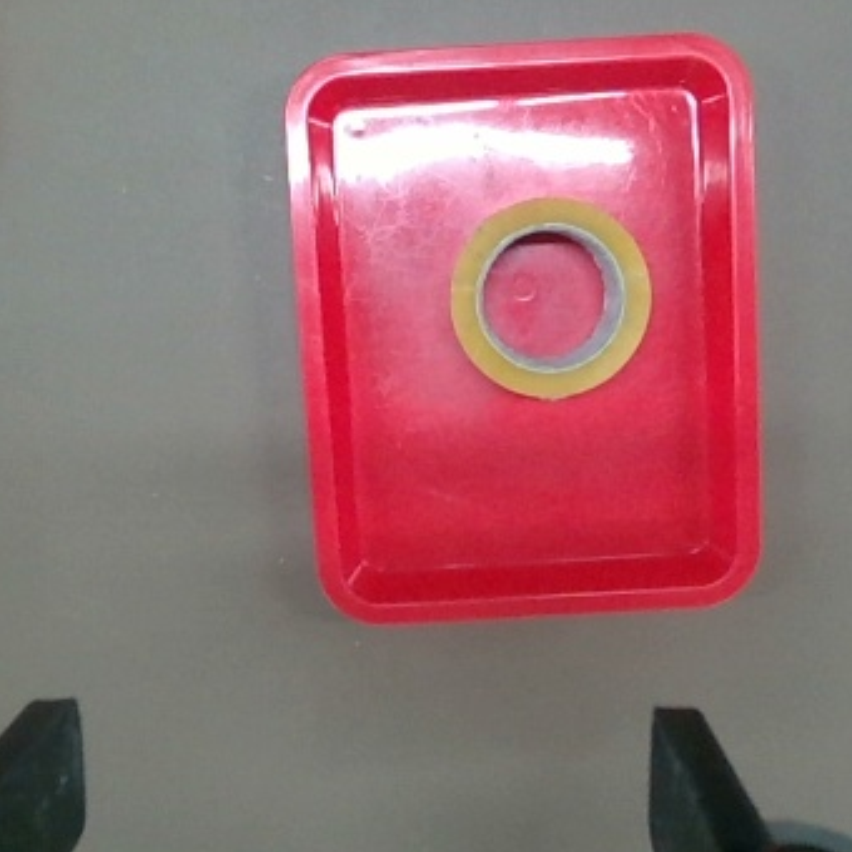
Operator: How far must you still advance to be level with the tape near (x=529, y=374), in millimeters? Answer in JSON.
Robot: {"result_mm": 387}
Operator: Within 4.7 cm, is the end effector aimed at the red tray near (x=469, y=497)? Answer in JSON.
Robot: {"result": false}
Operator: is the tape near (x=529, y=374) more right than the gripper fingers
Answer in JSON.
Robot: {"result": true}
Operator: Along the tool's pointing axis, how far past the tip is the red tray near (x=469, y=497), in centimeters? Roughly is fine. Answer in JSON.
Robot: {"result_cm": 43}
